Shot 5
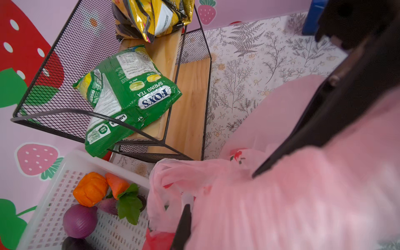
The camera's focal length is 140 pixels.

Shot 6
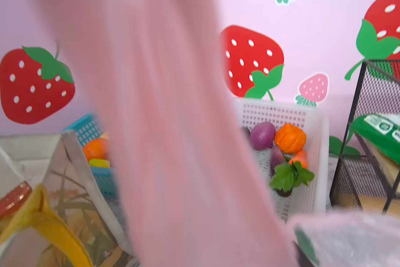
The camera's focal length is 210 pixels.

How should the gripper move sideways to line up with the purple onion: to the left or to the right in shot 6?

right

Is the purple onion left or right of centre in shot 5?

left

